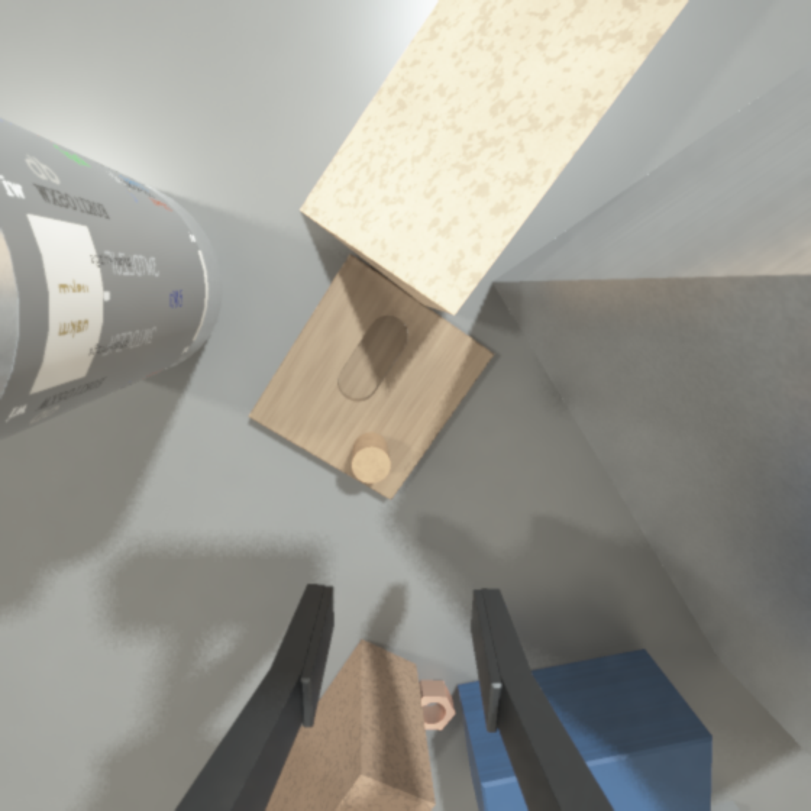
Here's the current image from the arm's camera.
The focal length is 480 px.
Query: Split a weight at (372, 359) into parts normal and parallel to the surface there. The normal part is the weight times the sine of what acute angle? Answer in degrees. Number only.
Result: 90
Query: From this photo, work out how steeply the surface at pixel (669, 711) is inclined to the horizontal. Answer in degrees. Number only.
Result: 90
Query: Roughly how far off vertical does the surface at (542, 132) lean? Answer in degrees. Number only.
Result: 41
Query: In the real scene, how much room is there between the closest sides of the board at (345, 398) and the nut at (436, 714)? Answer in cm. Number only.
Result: 9
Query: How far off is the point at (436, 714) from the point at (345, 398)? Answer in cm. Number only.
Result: 14
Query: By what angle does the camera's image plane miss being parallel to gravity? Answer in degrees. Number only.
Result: 75
